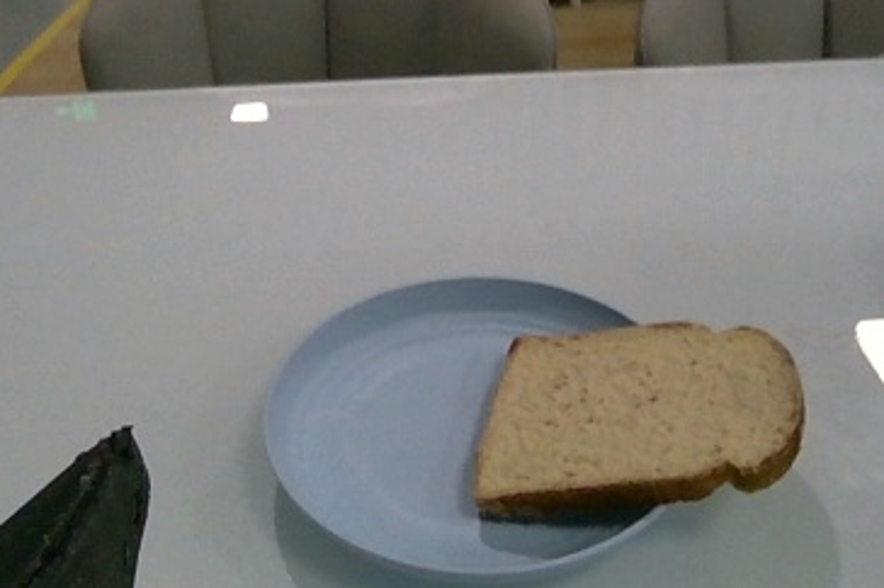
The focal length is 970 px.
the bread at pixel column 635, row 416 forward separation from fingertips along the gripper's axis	24.2 cm.
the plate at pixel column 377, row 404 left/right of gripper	Left.
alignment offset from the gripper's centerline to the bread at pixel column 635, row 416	Right: 8.3 cm, down: 21.4 cm.
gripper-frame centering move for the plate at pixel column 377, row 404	Left: 3.0 cm, down: 25.1 cm.
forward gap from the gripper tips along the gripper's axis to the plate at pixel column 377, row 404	29.2 cm.
